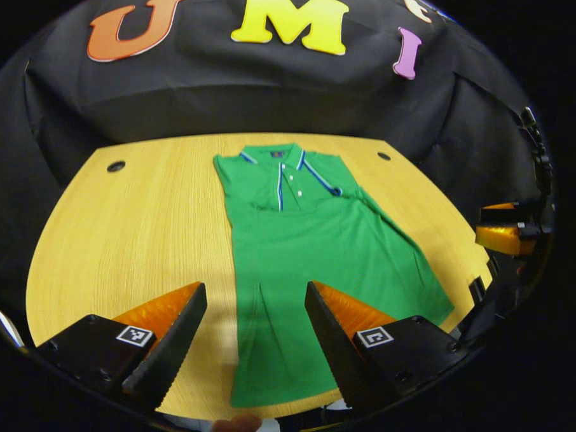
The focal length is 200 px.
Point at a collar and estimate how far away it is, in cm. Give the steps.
Pixel: (258, 154)
Endpoints: (243, 149), (304, 157)
Apparent size = sqrt((304 - 243)^2 + (157 - 149)^2) = 62 px
True size ≈ 14.9 cm
Distance from the camera = focal length * true size / apparent size = 200 * 14.9 / 62 = 48.1 cm
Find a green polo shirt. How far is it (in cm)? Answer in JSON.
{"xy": [315, 232], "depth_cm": 30.5}
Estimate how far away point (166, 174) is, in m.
0.407
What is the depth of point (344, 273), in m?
0.252
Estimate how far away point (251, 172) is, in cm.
40.9
